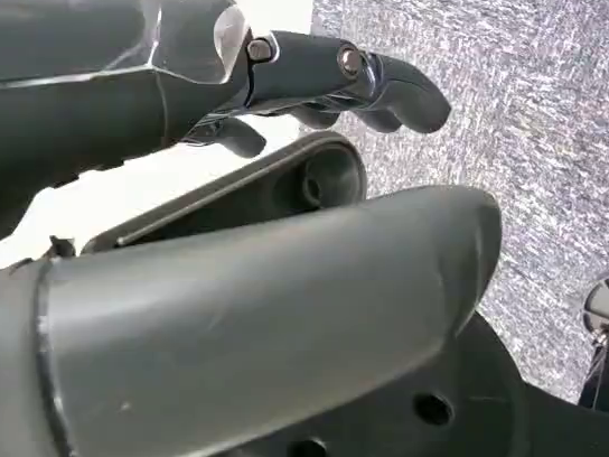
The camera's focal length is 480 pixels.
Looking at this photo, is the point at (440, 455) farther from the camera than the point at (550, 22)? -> No.
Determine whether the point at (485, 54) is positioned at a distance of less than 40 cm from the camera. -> No.
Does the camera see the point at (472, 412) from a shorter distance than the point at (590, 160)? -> Yes.
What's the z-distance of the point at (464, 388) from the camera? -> 10.5 cm.
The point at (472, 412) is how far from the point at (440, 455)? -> 1.2 cm.
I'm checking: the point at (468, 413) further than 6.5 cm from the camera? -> Yes.
